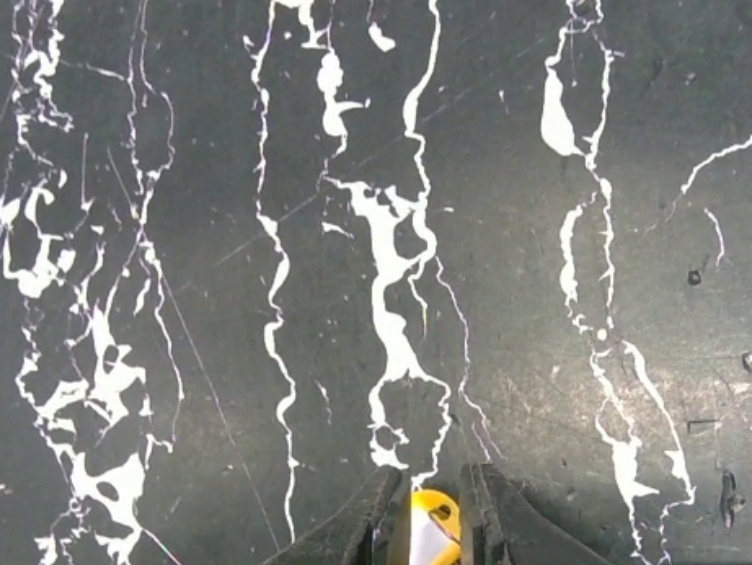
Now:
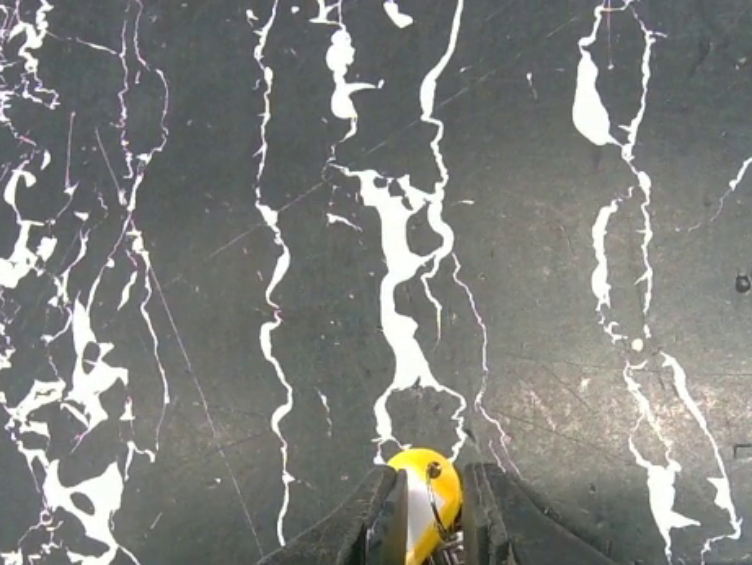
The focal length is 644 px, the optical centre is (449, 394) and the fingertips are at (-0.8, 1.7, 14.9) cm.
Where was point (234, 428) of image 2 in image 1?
[243, 419]
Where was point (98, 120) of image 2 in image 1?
[110, 140]
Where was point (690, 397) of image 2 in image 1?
[649, 380]
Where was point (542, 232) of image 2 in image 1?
[515, 235]
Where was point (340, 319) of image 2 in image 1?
[336, 318]
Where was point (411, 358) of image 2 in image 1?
[401, 352]
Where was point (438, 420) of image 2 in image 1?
[426, 406]
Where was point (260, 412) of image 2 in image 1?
[266, 404]
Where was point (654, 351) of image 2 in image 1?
[617, 340]
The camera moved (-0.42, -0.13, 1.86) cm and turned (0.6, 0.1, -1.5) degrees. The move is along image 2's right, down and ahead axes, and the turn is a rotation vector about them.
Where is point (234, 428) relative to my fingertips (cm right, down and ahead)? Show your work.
Same point in image 1: (243, 419)
Lens distortion: small
With the camera's turn undone = (243, 419) rotated by (-0.6, -0.1, 1.5) degrees = (241, 420)
Parallax in y = 420 - 428 = -8 px, too small to triangulate
Depth: about 17.4 cm
Right of the camera = (x - centre x) * depth / focal length = (234 - 449) * 17.4 / 644 = -5.8 cm
Down from the camera = (y - centre y) * depth / focal length = (428 - 394) * 17.4 / 644 = 0.9 cm
From the fingertips = (right, down, depth) - fingertips = (-5.8, 0.9, 17.4) - (-0.8, 1.7, 14.9) = (-5.0, -0.8, 2.5) cm
Between the fingers? no
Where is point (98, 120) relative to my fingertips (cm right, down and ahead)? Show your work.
Same point in image 1: (110, 140)
Lens distortion: small, but there's too little parallax to triangulate reliably
Depth: about 20.2 cm
Right of the camera: about -11.2 cm
Down from the camera: about -8.7 cm
From the fingertips = (right, down, depth) - fingertips = (-11.2, -8.7, 20.2) - (-0.8, 1.7, 14.9) = (-10.4, -10.4, 5.3) cm
Between the fingers? no
